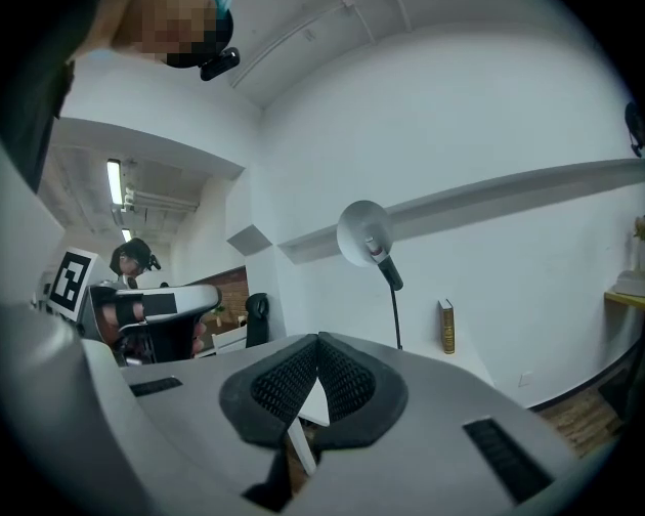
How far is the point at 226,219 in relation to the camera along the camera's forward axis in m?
1.205

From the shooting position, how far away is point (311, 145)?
953 millimetres

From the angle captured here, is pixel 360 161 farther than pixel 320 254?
No

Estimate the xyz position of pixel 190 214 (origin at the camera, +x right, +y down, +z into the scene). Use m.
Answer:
(-3.029, -1.001, 2.858)

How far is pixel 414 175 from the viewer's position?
63.3 cm

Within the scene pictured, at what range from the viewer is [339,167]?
2.766 feet

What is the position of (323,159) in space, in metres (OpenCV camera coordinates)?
(0.004, -0.641, 0.904)

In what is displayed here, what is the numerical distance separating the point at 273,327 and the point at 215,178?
2570 millimetres

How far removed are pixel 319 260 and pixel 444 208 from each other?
840 mm

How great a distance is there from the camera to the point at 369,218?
15.00 inches

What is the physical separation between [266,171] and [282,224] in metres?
0.559

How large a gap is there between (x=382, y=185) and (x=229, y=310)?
2291 mm

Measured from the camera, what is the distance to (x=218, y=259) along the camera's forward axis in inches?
70.56

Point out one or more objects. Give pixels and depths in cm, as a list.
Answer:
- small book (446, 325): 56.2 cm

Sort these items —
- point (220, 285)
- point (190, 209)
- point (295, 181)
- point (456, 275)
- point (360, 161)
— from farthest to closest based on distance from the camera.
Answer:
1. point (190, 209)
2. point (220, 285)
3. point (295, 181)
4. point (360, 161)
5. point (456, 275)

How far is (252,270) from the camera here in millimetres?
1231

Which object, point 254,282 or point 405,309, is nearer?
point 405,309

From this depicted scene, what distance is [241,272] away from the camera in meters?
1.759
